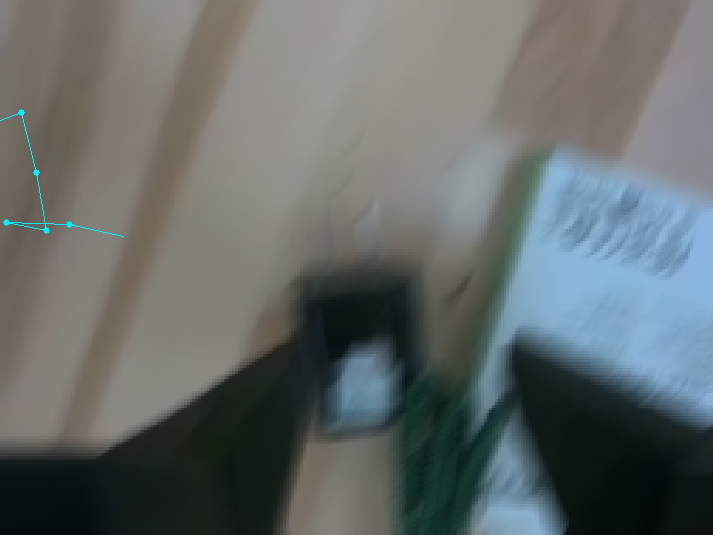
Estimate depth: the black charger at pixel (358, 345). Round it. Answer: Relative to the camera, the black charger at pixel (358, 345) sits at a depth of 12 cm.
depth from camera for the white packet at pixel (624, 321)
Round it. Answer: The z-distance from the camera to the white packet at pixel (624, 321) is 15 cm.
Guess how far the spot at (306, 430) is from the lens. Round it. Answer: Along the camera's viewing axis, the spot at (306, 430) is 16 cm out.
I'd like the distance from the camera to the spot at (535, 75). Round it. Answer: From where the picture was taken, the spot at (535, 75) is about 15 cm away.
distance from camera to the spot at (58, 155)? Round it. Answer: The distance between the lens and the spot at (58, 155) is 14 cm.
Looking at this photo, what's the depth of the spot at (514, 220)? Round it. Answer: Judging by eye, the spot at (514, 220) is 15 cm from the camera.
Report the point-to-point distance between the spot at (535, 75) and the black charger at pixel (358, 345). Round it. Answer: The spot at (535, 75) and the black charger at pixel (358, 345) are 10 cm apart.
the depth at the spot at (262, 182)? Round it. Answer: Looking through the camera, the spot at (262, 182) is about 14 cm away.
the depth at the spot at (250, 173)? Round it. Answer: The spot at (250, 173) lies at roughly 14 cm from the camera.
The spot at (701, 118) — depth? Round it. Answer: The camera is separated from the spot at (701, 118) by 15 cm.
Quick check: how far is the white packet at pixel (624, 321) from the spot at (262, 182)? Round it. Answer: The real-world distance between the white packet at pixel (624, 321) and the spot at (262, 182) is approximately 12 cm.
